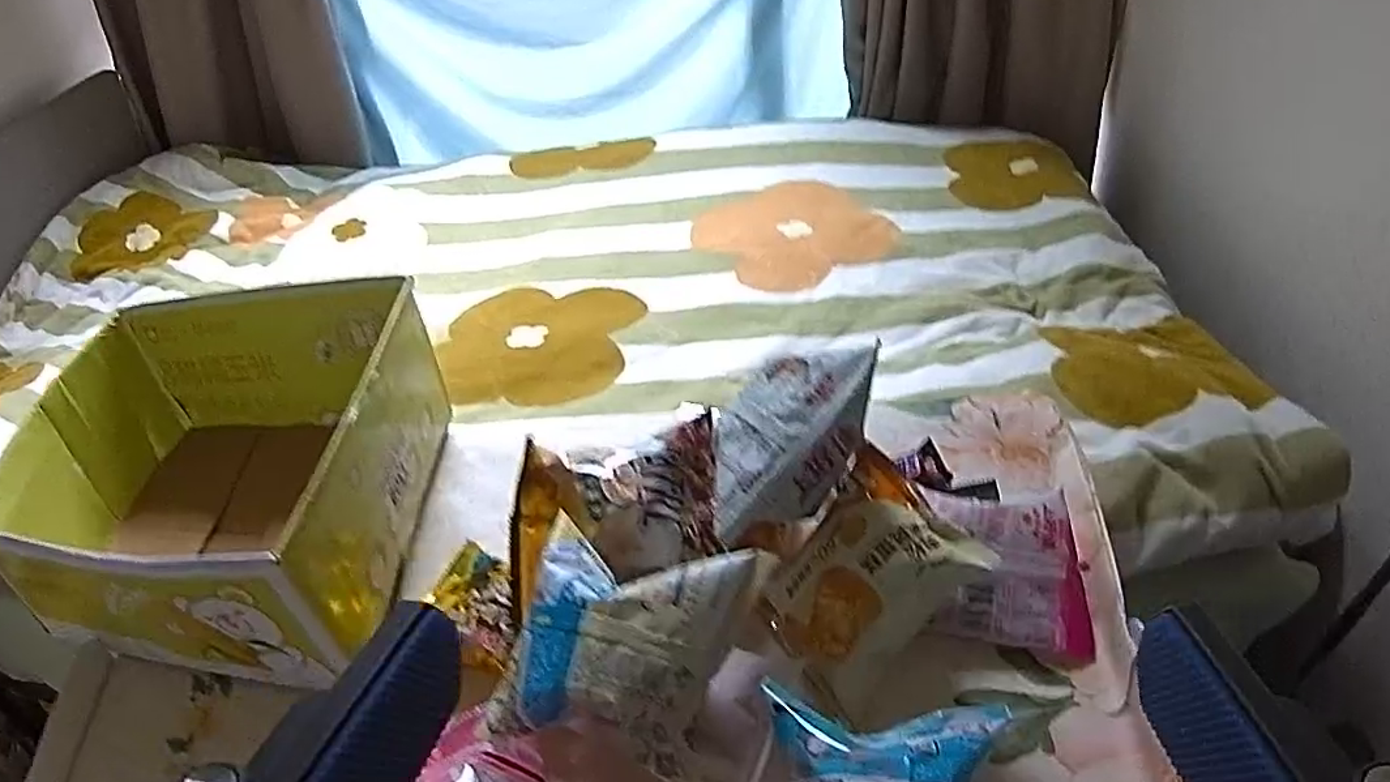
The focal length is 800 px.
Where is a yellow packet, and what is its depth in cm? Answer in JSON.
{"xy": [877, 567], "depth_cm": 37.4}
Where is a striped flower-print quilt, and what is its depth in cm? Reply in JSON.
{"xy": [624, 278], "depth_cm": 106.3}
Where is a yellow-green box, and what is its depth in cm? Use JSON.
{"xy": [210, 496], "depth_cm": 49.2}
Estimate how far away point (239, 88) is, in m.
1.418
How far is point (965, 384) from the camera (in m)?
0.800
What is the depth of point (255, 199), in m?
1.294
